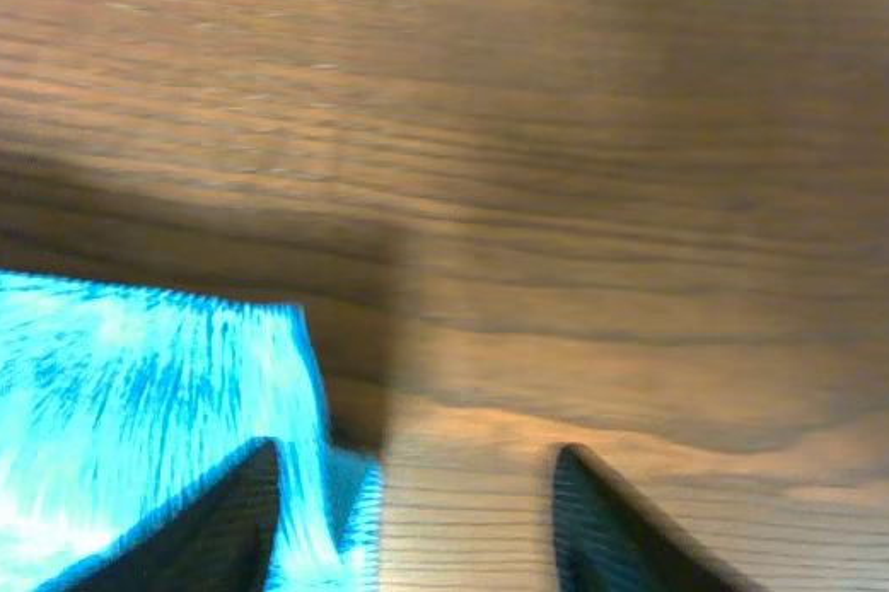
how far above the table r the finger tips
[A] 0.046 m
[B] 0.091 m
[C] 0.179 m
B
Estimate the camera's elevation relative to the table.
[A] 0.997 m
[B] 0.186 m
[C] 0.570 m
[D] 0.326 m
B
